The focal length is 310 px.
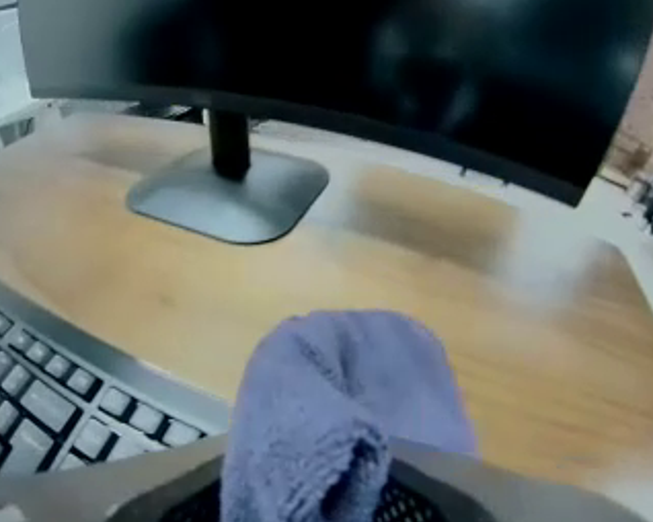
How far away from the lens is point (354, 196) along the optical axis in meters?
0.337

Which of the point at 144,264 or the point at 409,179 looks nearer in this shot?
the point at 144,264

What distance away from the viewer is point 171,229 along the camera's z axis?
25.9 centimetres

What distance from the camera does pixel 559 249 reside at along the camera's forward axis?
316 millimetres

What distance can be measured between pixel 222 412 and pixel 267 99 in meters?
0.216

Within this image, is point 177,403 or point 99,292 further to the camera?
point 99,292

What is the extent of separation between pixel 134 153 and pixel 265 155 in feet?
0.630

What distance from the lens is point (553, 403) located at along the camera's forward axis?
0.546 feet

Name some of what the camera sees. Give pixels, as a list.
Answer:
- cloth (329, 422)

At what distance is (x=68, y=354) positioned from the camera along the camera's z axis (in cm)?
13.2

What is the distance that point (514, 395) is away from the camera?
0.558ft

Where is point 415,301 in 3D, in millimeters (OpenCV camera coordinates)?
(67, 29, 225)

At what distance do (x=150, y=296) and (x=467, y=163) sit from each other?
0.788ft

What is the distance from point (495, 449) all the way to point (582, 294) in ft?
0.689

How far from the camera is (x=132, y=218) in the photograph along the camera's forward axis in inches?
10.40

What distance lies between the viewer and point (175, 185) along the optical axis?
11.92 inches

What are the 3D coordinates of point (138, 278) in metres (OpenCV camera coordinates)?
(-0.140, 0.012, 0.208)

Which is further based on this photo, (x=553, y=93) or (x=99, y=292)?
(x=99, y=292)
